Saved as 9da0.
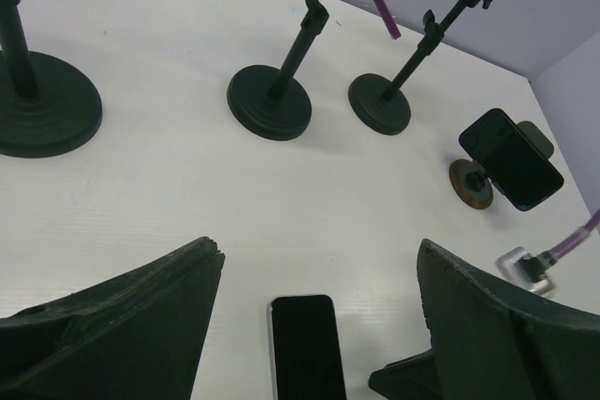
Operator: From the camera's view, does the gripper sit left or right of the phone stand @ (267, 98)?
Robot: Right
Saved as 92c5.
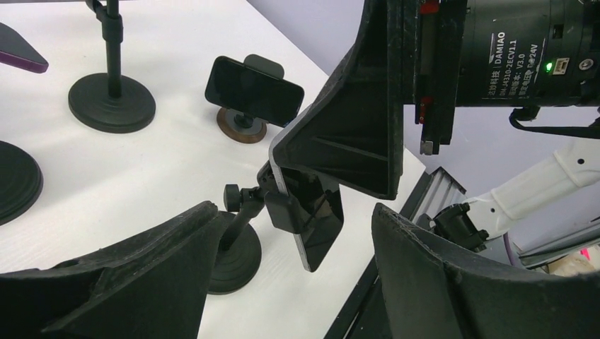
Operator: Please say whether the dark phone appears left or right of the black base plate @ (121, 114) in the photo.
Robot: Right
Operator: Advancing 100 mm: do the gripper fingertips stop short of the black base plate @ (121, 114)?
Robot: Yes
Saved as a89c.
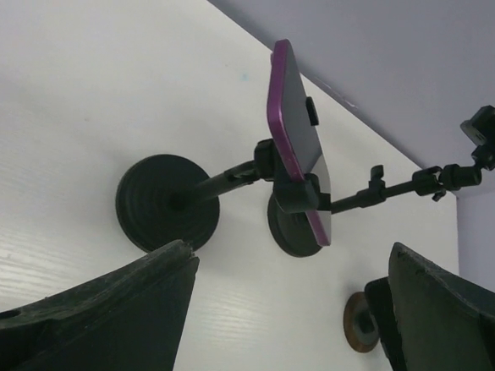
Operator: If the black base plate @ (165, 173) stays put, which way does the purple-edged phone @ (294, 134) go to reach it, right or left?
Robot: Left
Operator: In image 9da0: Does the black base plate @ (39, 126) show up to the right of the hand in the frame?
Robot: No
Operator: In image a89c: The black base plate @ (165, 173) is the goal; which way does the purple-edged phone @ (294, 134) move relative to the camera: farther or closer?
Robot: Farther
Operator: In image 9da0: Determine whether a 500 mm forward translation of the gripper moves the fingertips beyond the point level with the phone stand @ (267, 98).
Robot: Yes
